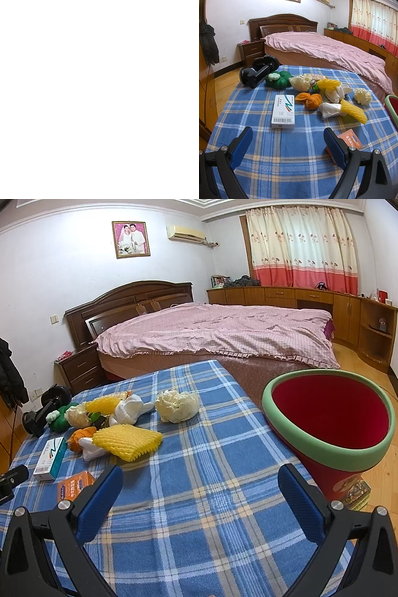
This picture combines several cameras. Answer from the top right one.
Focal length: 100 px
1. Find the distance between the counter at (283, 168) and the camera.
5.6 inches
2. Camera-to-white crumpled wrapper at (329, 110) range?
8.8 inches
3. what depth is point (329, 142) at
3.9 inches
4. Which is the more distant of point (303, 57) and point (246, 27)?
point (246, 27)
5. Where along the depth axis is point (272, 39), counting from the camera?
56.4 inches
